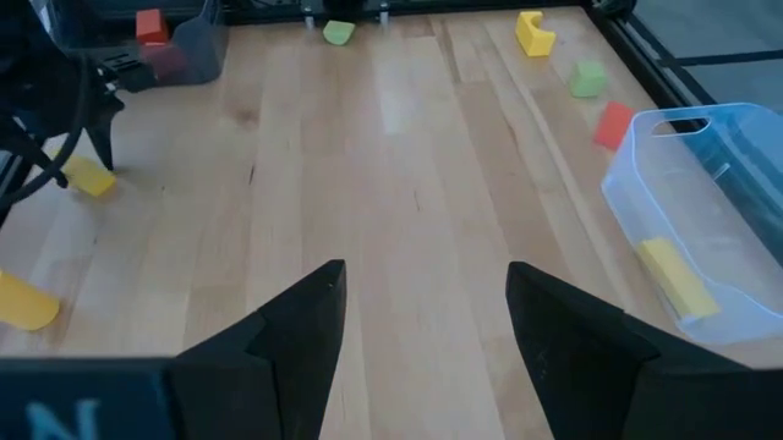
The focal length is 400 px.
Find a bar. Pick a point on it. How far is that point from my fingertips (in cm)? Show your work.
Where the fingertips would meet: at (430, 286), depth ≈ 10.9 cm
Bar: at (89, 177), depth ≈ 38.6 cm
Forward = object depth − fingertip depth = 38.6 − 10.9 = 27.7 cm
Right of the fingertips ≈ -31.0 cm
Down from the fingertips ≈ -6.0 cm
Total distance = √(forward² + right² + down²) = √(27.7² + (-31.0)² + (-6.0)²) = 42.0 cm
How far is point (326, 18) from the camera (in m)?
0.576
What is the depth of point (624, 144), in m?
0.362
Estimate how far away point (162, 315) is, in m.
0.324
